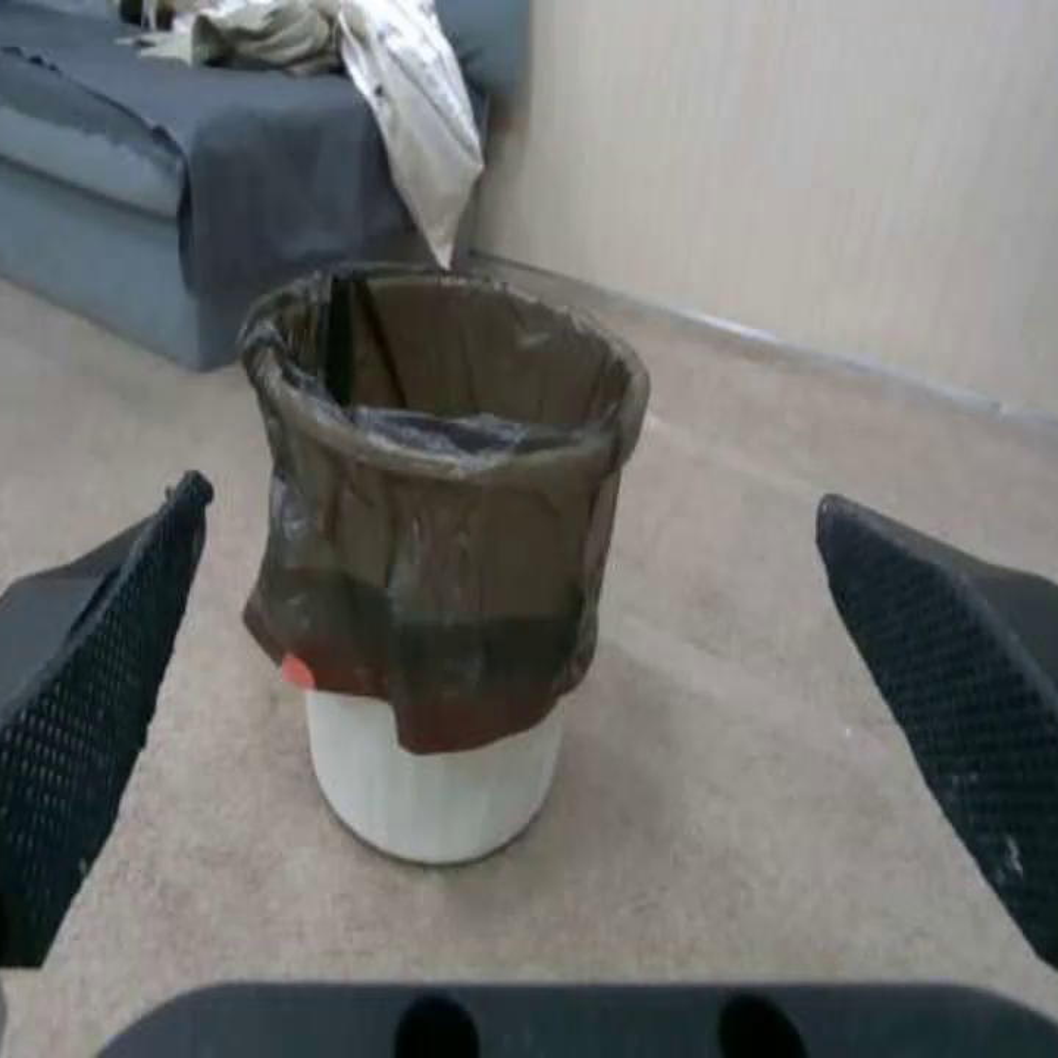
### Can you tell how far the trash can @ (x=441, y=557) is from the camera?
Options: 36.9 cm | 12.3 cm | 21.3 cm | 7.1 cm
36.9 cm

### Before I pick it up, is the trash can @ (x=441, y=557) wider than 11 cm?
Options: No | Yes
Yes

